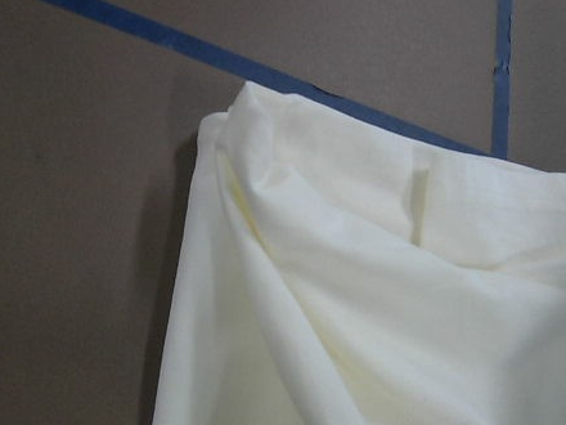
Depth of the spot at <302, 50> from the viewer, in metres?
0.276 metres.
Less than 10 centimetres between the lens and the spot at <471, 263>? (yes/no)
no
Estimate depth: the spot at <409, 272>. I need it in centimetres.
The spot at <409, 272> sits about 24.0 centimetres away.
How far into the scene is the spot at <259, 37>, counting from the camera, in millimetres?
It's about 270 millimetres away.
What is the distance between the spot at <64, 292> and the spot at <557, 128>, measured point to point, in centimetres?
The distance is about 26.3 centimetres.
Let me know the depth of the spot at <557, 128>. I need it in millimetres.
It's roughly 324 millimetres from the lens.
